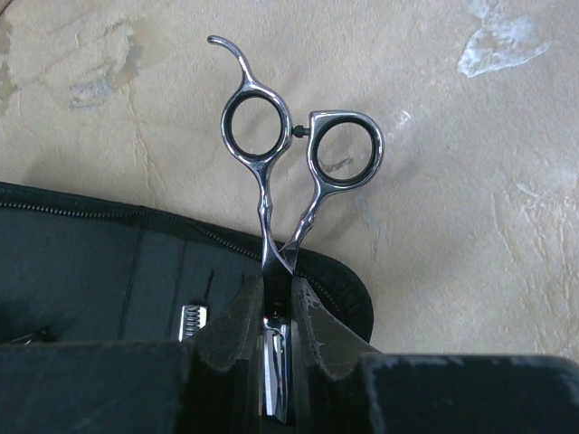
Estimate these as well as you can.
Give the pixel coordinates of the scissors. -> <262, 190>
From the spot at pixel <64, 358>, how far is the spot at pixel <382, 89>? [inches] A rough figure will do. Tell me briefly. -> Around 6 inches.
